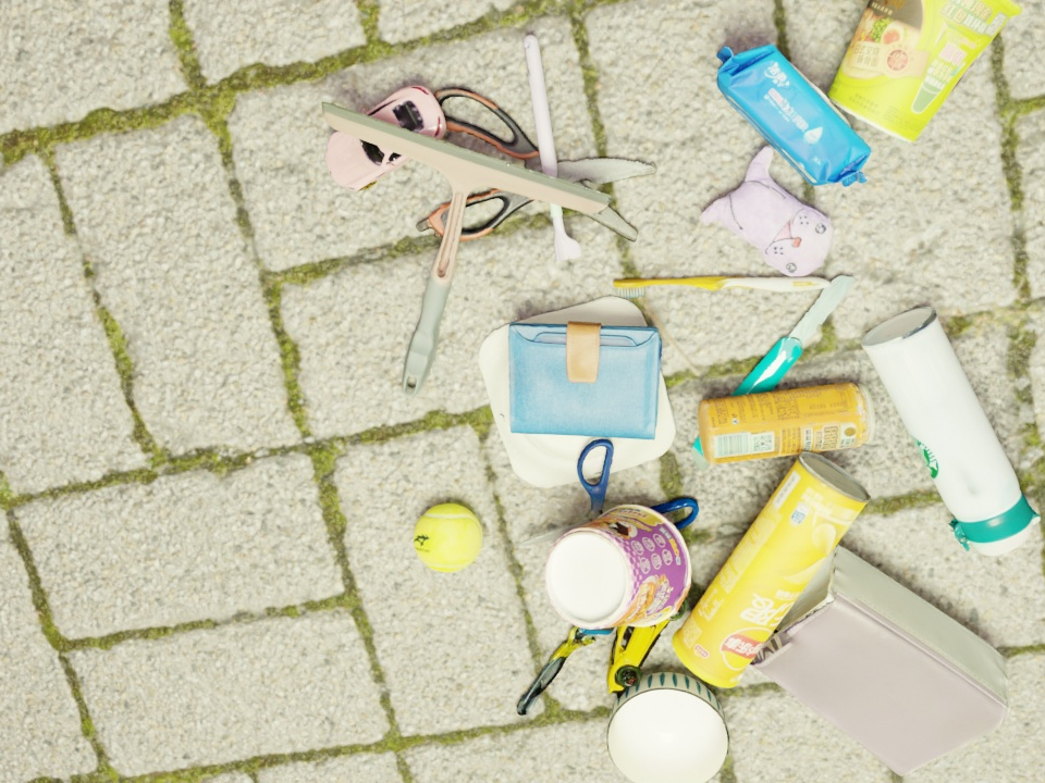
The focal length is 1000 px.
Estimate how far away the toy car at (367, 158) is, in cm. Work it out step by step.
Endpoints: (330, 173), (438, 100)
Actual size ≈ 11.2 cm
Apparent size = √((438 - 330)² + (173 - 100)²) = 130 px
Distance from the camera = focal length · actual size / apparent size = 1000 · 11.2 / 130 = 86.2 cm
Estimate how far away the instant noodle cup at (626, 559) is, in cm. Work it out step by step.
Endpoints: (543, 569), (691, 568)
Actual size ≈ 12.8 cm
Apparent size = √((691 - 543)² + (569 - 568)²) = 148 px
Distance from the camera = focal length · actual size / apparent size = 1000 · 12.8 / 148 = 86.5 cm
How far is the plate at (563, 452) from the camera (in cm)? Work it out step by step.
Endpoints: (496, 427), (664, 381)
Actual size ≈ 15.9 cm
Apparent size = √((664 - 496)² + (427 - 381)²) = 174 px
Distance from the camera = focal length · actual size / apparent size = 1000 · 15.9 / 174 = 91.4 cm
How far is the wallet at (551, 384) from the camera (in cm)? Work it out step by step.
Endpoints: (508, 378), (660, 378)
Actual size ≈ 13.3 cm
Apparent size = 660 - 508 = 152 px
Distance from the camera = focal length · actual size / apparent size = 1000 · 13.3 / 152 = 87.5 cm
